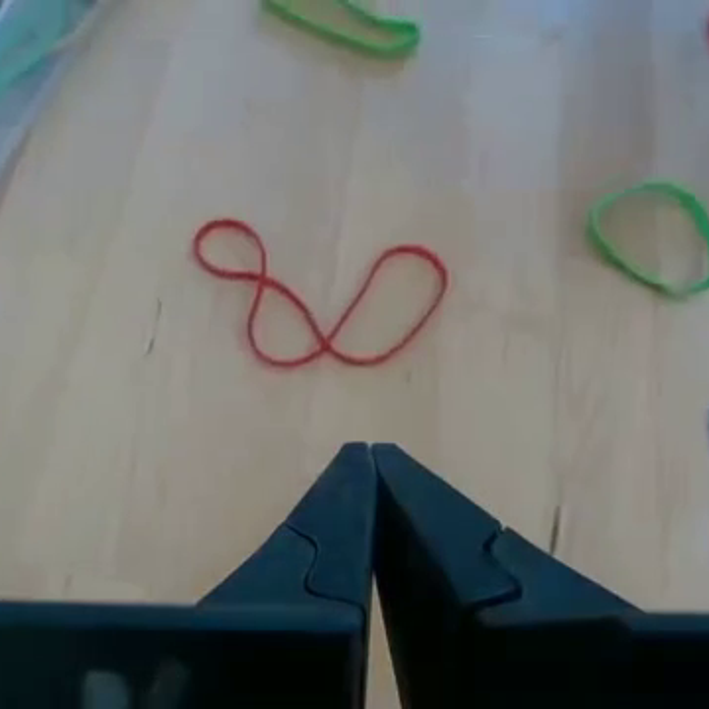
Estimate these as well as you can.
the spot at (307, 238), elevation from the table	0cm.
